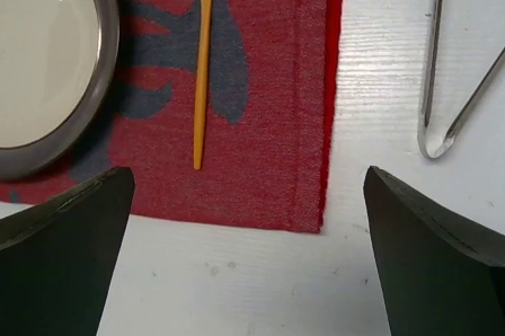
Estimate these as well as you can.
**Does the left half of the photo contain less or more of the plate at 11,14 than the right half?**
More.

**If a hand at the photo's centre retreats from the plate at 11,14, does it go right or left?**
Right.

